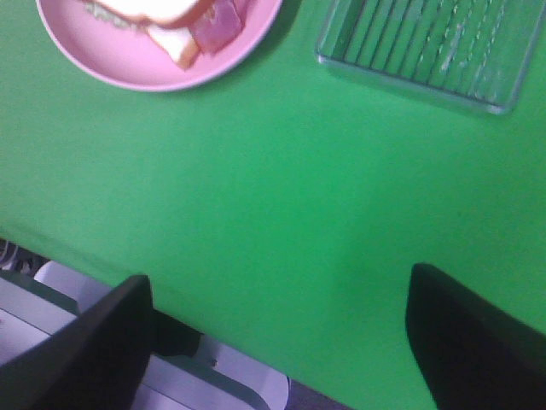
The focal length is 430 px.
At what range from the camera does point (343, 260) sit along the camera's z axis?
326mm

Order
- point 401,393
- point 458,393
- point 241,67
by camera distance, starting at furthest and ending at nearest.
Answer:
point 241,67 → point 401,393 → point 458,393

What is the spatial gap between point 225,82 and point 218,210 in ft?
0.344

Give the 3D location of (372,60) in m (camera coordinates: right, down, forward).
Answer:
(0.077, -0.101, 0.333)

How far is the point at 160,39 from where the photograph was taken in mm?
334

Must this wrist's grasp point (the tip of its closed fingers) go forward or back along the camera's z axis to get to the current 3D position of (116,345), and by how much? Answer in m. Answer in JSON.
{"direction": "back", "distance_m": 0.025}

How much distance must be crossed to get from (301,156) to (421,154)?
90 mm

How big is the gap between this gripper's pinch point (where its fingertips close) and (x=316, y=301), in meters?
0.216

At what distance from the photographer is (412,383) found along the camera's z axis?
312mm

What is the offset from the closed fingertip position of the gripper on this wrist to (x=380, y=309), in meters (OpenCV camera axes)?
(0.079, 0.058, 0.199)

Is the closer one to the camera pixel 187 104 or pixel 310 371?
pixel 310 371

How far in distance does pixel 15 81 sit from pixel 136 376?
1.185 ft

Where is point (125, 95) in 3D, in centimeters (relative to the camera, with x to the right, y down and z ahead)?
(-12.4, -8.0, 36.3)

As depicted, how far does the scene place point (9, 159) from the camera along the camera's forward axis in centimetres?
37.5

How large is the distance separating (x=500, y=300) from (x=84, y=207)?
13.07 inches

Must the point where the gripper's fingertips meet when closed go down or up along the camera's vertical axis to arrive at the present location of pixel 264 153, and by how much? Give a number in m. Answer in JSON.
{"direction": "up", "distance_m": 0.061}

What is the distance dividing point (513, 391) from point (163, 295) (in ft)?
1.008

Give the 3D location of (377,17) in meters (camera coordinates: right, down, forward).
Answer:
(0.081, -0.134, 0.335)

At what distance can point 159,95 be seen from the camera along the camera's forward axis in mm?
358

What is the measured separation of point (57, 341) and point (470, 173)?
30.2 centimetres

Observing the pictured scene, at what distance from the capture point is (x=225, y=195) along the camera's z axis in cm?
34.3

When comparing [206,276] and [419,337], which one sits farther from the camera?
[206,276]

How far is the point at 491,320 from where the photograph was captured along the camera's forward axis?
0.087 metres

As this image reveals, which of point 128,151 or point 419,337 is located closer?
point 419,337

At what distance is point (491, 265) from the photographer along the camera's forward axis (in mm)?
310

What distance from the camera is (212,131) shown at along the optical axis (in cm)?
34.9

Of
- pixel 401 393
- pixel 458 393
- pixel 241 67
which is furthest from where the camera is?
pixel 241 67
